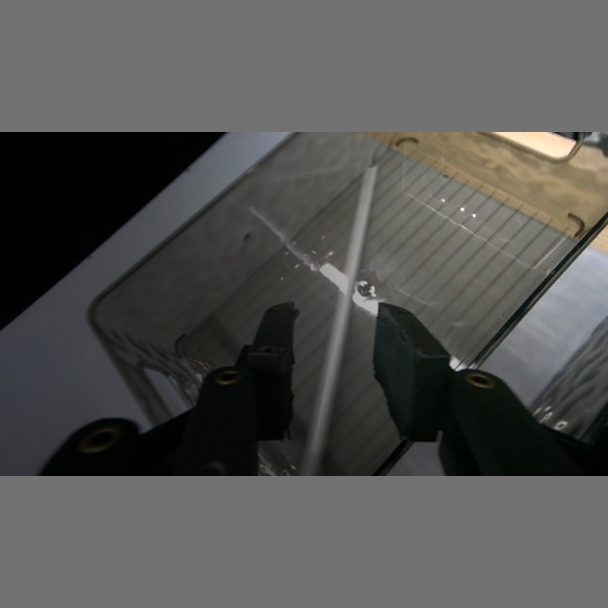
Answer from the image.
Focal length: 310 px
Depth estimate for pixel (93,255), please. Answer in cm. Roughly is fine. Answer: 29 centimetres
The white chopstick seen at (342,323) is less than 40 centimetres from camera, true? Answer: Yes
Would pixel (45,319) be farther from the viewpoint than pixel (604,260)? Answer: Yes
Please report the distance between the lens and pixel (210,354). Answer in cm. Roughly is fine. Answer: 23 centimetres
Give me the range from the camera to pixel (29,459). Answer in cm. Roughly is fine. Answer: 23 centimetres
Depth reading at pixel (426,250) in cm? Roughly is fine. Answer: 22 centimetres
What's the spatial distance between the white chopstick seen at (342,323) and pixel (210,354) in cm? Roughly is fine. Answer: 10 centimetres
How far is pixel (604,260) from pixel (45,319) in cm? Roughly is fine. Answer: 42 centimetres
